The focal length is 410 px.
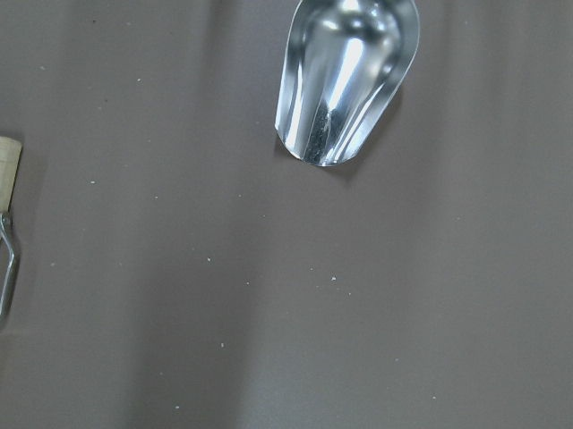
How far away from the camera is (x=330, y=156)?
33.3cm

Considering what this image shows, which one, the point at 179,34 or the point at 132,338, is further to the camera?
the point at 179,34

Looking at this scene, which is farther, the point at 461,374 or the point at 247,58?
the point at 247,58

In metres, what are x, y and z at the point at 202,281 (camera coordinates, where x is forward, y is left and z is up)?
(0.338, 0.069, -0.056)

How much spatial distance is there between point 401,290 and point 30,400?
0.312 m

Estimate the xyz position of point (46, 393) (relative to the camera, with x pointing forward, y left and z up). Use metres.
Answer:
(0.332, 0.194, -0.146)

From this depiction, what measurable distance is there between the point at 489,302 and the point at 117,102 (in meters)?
0.349

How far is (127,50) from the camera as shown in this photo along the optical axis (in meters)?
0.358

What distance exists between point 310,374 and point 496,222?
0.638 ft

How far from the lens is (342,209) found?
341 millimetres

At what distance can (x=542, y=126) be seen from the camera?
344mm

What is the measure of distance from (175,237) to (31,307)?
130 millimetres

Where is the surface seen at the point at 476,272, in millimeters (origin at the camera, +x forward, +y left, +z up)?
(334, -152, -48)

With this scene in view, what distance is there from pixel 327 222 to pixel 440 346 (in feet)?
0.435

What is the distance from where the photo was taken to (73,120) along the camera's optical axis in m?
0.353

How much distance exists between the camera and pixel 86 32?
0.360 metres

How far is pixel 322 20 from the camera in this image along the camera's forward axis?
326mm

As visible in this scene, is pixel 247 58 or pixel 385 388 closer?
pixel 385 388

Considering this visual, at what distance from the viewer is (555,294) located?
0.331 metres

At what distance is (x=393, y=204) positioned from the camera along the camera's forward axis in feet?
1.117

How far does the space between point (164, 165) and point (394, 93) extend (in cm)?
19.5
